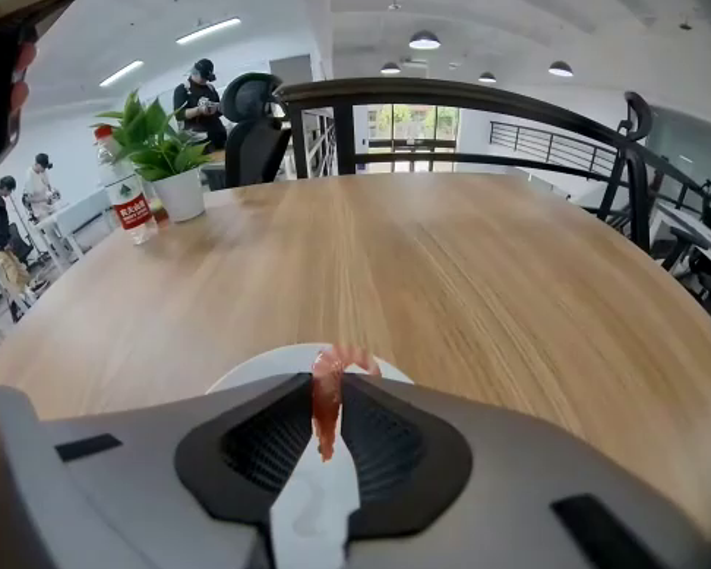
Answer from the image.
The camera depth at the spot at column 126, row 223 is 27.2 centimetres.
The segment joining the spot at column 126, row 223 and the spot at column 275, row 198 has a length of 31.0 centimetres.
distance from the spot at column 192, row 304 to the spot at column 511, row 111 is roughly 103.9 centimetres
The spot at column 381, row 158 is at a depth of 71.8 centimetres.
The spot at column 322, row 205 sits 39.8 centimetres from the camera.
Out of the spot at column 192, row 304 and the spot at column 438, row 155, the one further from the camera is the spot at column 438, row 155.
The camera sees the spot at column 275, row 198 at a depth of 44.5 centimetres.
